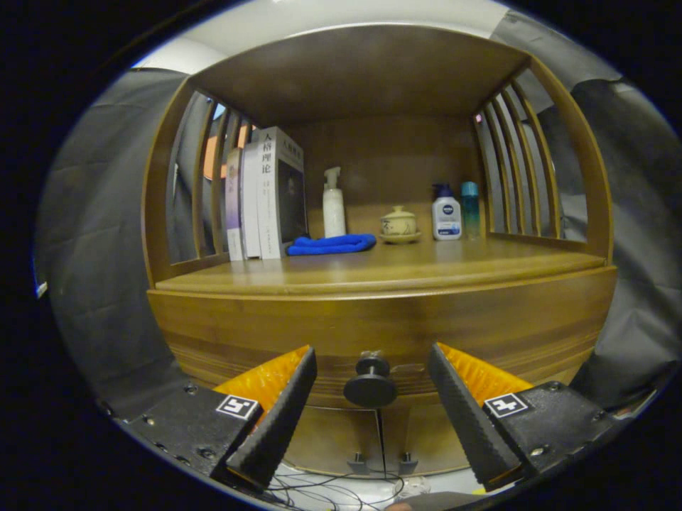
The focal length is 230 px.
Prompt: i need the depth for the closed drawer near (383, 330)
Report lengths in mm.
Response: 154 millimeters

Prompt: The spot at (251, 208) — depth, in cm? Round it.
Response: 37 centimeters

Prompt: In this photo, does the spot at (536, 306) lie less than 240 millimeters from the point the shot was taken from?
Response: yes

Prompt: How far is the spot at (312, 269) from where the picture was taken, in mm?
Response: 245 millimeters

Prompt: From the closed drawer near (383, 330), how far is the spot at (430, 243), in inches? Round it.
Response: 12 inches

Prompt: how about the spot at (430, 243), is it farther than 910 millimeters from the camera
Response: no

